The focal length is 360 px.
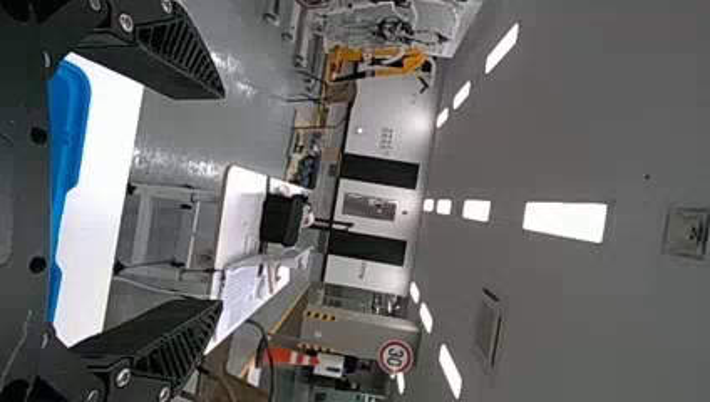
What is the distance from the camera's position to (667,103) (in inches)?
80.44

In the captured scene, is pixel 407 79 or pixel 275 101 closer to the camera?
pixel 275 101

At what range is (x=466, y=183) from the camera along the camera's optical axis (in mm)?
5814

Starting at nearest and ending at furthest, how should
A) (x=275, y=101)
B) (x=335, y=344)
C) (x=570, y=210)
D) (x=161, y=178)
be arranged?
(x=161, y=178) → (x=570, y=210) → (x=275, y=101) → (x=335, y=344)

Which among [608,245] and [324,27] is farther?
[324,27]

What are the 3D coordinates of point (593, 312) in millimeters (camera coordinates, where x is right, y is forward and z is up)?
(1584, 2393, -756)

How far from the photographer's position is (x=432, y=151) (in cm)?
828.4

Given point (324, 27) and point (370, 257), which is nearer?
point (324, 27)

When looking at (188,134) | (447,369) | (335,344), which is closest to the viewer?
(188,134)

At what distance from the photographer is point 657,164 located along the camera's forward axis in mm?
2047

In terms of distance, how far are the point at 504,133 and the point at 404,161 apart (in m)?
3.792

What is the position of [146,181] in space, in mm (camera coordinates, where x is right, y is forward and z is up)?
(-1090, 1877, 91)

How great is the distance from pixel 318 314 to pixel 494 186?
4.799 meters

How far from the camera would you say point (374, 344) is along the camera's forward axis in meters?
7.573

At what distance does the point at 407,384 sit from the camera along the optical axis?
311.30 inches

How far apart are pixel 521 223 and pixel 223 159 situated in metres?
2.875

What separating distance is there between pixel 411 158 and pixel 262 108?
5.183 m

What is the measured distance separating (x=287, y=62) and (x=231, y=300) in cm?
340.3

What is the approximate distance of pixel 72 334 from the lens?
1.651 feet

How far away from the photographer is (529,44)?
4.106m

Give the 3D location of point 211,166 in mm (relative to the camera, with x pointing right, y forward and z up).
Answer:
(-1036, 2602, 234)

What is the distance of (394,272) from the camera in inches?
324.50

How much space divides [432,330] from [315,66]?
486.2 cm
